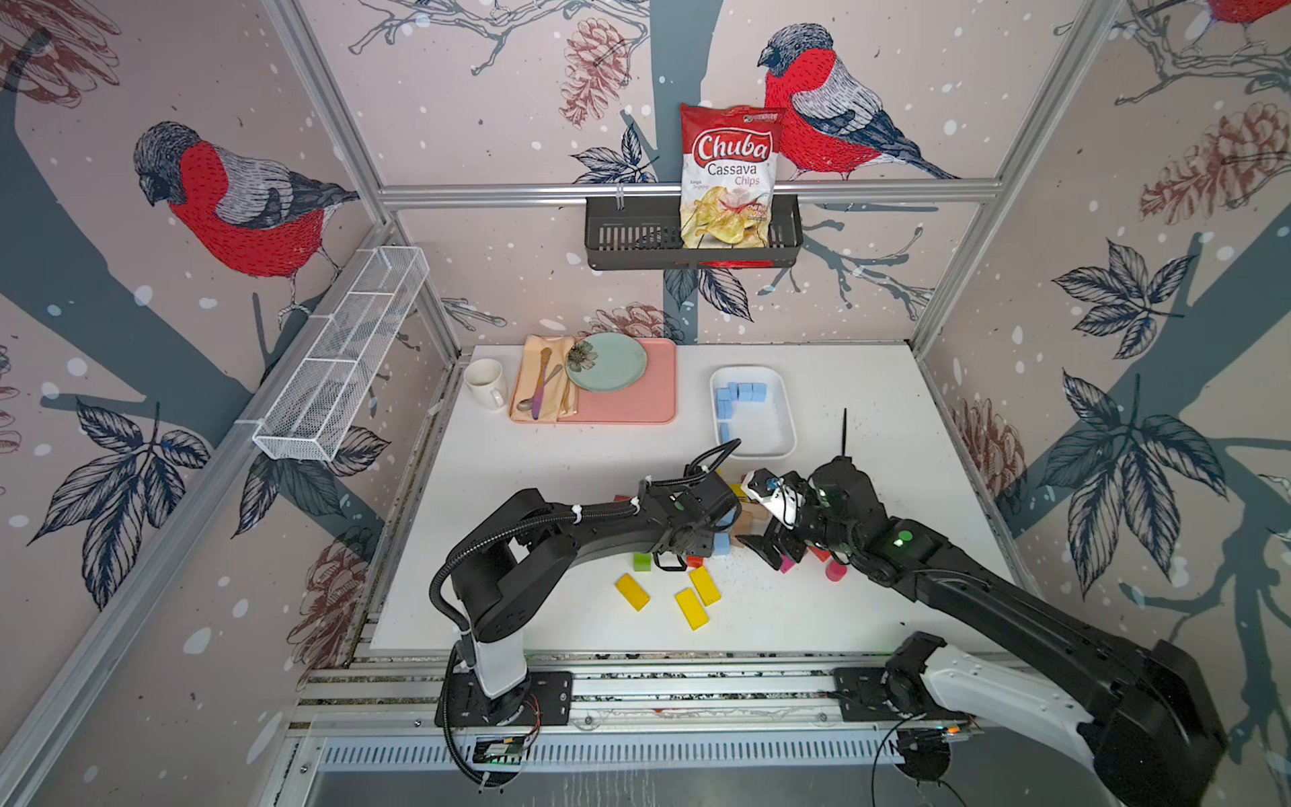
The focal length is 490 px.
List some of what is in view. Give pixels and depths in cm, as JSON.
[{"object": "yellow block", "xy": [710, 593], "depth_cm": 84.3}, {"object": "yellow block", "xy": [639, 600], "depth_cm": 83.7}, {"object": "yellow block", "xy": [694, 613], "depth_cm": 82.6}, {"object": "purple handled spoon", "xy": [536, 403], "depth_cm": 110.6}]
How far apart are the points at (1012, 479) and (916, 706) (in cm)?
52.0
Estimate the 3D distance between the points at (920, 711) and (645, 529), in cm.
46.5
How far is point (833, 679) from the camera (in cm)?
76.6
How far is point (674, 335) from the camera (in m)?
1.242
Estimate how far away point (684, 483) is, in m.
0.722
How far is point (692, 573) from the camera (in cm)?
87.0
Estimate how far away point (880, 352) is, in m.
1.250
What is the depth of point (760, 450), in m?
1.031
